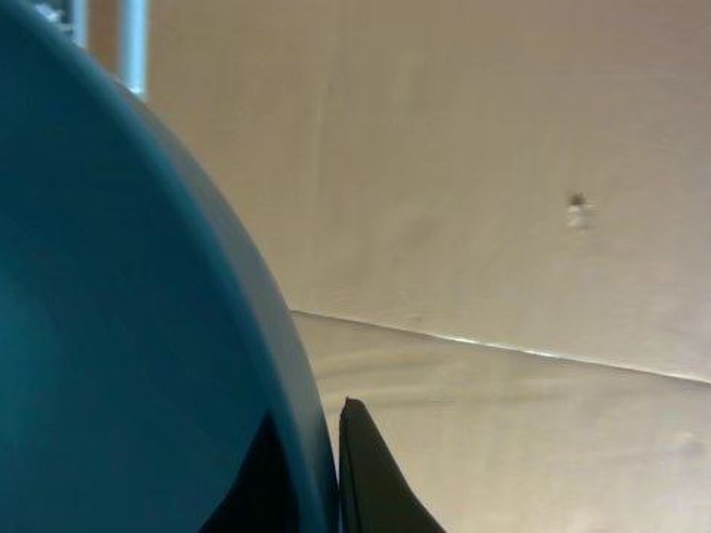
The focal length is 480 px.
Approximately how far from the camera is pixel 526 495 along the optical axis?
0.397 meters

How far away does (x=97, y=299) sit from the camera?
11.6cm

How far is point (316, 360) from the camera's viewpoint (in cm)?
41.9

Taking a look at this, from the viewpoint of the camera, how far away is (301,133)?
15.19 inches

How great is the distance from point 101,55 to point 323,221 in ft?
0.644

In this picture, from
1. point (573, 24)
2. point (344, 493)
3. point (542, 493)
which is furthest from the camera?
point (542, 493)

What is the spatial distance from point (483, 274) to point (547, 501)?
0.191 meters

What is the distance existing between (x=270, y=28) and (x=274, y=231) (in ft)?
0.532

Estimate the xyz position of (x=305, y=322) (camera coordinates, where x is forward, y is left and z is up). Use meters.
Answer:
(0.415, 0.044, -0.048)

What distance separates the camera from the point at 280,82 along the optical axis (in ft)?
1.253

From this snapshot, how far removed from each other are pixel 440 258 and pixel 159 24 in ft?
1.011

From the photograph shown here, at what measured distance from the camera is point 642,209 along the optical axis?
34.1cm

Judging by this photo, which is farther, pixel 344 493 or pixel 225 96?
pixel 225 96

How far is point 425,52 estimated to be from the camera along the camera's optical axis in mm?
353

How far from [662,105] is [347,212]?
0.226 metres

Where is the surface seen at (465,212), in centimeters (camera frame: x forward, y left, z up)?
(36.8, -8.2, 4.1)

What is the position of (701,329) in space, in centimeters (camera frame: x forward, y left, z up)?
(34.7, -23.8, -4.3)

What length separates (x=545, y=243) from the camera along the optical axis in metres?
0.359

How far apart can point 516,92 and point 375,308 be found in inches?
7.57

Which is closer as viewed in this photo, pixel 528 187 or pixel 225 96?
pixel 528 187

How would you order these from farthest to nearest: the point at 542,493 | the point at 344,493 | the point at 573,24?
1. the point at 542,493
2. the point at 573,24
3. the point at 344,493

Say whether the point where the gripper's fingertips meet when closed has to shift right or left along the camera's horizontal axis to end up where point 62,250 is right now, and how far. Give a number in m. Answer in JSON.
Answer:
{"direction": "left", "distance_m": 0.067}

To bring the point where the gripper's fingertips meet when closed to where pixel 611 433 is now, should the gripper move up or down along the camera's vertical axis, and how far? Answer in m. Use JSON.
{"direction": "down", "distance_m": 0.091}

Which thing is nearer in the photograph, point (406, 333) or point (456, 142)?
point (456, 142)

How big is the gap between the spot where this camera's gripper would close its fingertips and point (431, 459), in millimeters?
348

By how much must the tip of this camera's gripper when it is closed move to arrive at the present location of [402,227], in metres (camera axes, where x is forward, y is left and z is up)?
(0.286, -0.043, 0.065)

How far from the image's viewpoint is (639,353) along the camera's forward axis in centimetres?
35.9
